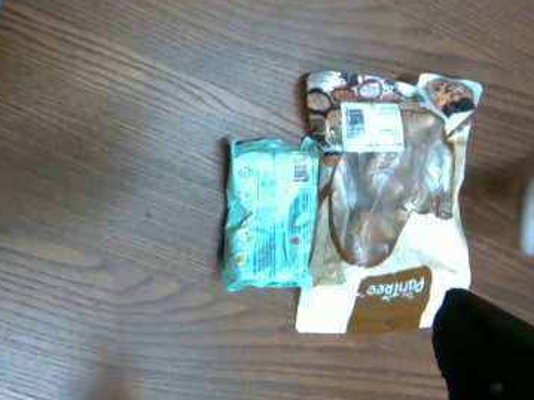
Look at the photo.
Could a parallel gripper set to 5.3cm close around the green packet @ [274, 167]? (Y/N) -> N
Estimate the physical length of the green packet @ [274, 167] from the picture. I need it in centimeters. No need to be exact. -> 12
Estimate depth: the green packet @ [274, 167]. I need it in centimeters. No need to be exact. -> 38
